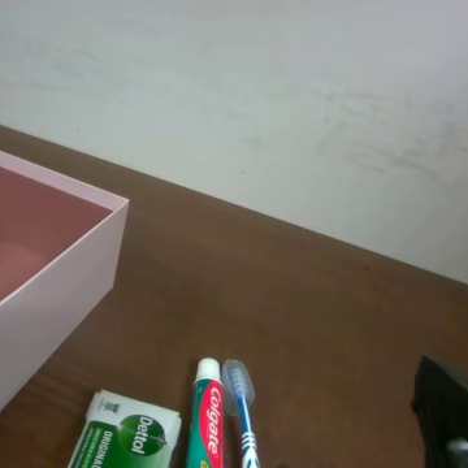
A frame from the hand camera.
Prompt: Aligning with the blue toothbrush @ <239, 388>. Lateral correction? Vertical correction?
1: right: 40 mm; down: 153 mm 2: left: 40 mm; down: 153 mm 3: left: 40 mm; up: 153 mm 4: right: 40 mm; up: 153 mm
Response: 1

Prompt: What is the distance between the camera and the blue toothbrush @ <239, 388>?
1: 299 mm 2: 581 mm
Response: 1

